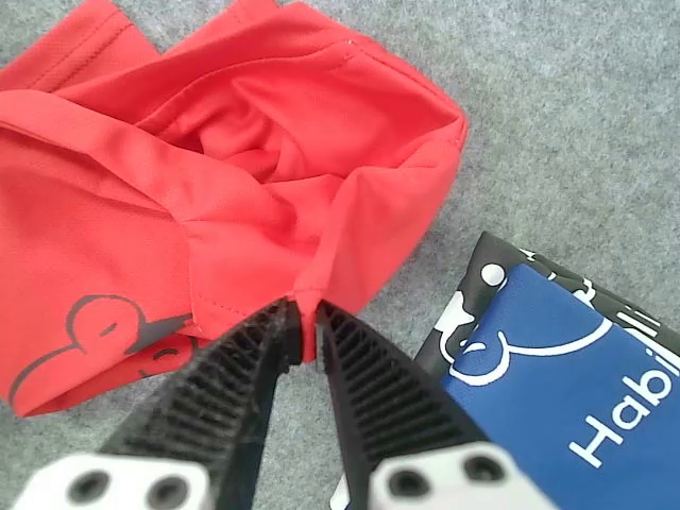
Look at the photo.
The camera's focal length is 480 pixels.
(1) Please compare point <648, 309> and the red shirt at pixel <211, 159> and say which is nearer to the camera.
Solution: I'd say the red shirt at pixel <211, 159>.
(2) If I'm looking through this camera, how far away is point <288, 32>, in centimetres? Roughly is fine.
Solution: I'd estimate 19 centimetres.
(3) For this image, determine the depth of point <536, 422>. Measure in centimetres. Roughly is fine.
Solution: I'd estimate 20 centimetres.
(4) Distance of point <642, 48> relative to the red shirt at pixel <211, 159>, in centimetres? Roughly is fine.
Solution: approx 21 centimetres
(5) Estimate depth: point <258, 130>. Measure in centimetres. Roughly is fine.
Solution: Depth: 21 centimetres.
